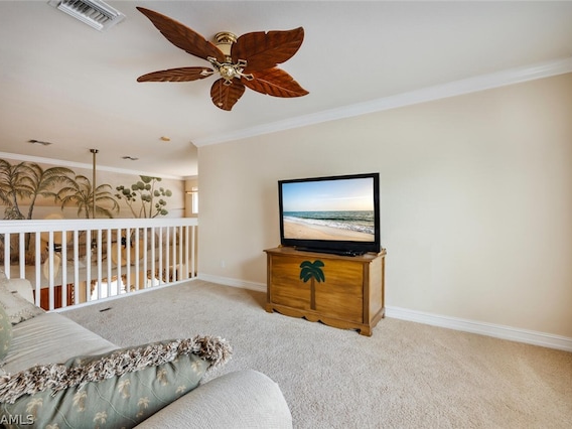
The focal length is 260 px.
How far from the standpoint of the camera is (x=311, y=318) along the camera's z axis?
266 cm

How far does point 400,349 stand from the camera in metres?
2.13

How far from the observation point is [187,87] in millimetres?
2574

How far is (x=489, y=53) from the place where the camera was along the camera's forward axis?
2046mm

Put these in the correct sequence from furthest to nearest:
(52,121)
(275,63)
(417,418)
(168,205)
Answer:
1. (168,205)
2. (52,121)
3. (275,63)
4. (417,418)

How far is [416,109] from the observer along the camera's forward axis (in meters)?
2.69

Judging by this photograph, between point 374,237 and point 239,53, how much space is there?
193 cm

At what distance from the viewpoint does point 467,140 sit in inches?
97.0

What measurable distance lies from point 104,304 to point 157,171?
15.3 ft

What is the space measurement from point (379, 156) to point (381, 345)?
6.18 ft

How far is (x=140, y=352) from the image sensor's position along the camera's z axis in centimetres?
70

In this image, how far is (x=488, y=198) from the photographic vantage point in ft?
7.82

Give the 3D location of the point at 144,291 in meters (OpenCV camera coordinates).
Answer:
(-1.96, 1.07, 3.62)

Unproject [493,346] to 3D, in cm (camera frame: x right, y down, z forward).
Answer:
(173, 110, 218)

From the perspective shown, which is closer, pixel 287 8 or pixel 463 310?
pixel 287 8

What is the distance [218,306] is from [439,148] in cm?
295

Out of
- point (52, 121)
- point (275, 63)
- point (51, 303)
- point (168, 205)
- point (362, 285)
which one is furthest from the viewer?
point (168, 205)

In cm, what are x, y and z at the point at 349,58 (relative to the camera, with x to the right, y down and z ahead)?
(52, -125, 211)

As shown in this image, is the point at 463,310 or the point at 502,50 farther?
the point at 463,310

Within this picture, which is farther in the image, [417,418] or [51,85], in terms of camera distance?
[51,85]

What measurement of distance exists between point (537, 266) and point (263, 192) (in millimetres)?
2965

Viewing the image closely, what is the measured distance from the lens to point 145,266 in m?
3.87

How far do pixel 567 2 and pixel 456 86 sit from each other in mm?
905
